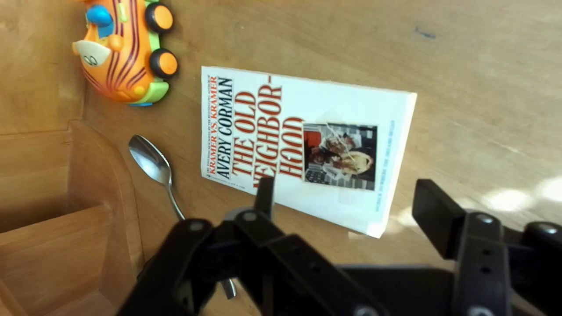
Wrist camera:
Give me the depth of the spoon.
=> 14.2 inches
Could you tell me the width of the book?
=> 4.2 inches
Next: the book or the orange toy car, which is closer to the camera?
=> the book
